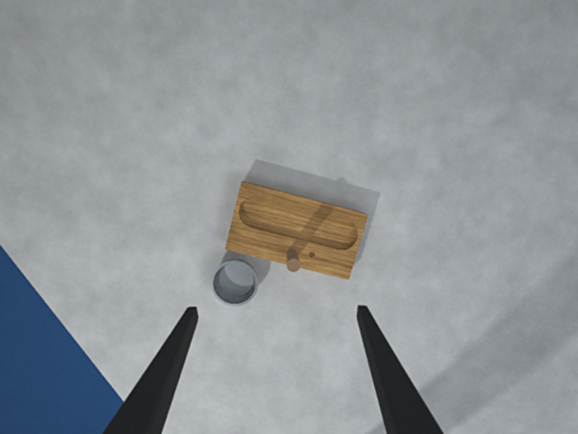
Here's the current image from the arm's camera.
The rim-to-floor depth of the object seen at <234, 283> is 2.0 cm.
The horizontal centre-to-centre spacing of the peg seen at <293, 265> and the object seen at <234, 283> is 9.4 cm.
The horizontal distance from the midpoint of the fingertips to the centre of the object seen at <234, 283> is 10.7 cm.
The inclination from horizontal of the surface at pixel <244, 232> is 0°.
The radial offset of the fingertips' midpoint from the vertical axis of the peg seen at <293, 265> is 4.5 cm.
